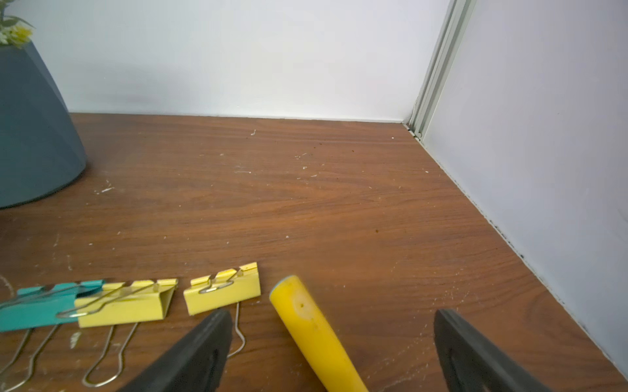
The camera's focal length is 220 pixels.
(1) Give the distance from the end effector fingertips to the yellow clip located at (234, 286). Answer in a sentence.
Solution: The yellow clip located at (234, 286) is located 105 mm from the end effector's fingertips.
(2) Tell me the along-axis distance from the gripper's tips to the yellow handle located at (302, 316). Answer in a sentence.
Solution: For the fingertips to be even with the yellow handle located at (302, 316), the arm must advance 36 mm.
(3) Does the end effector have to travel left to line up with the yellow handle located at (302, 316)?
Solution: yes
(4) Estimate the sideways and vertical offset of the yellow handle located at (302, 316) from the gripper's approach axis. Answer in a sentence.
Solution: To center the yellow handle located at (302, 316) on the tool axis, the gripper moves 16 mm left and 45 mm down.
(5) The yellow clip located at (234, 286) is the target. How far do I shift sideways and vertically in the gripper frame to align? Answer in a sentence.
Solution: To center the yellow clip located at (234, 286) on the tool axis, the gripper moves 72 mm left and 47 mm down.
